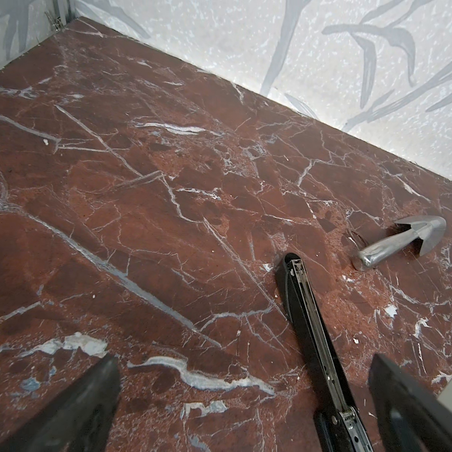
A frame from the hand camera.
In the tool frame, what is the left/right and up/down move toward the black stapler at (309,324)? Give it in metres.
right by 0.066 m, down by 0.104 m

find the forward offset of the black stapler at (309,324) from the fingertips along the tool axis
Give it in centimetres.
11.8 cm

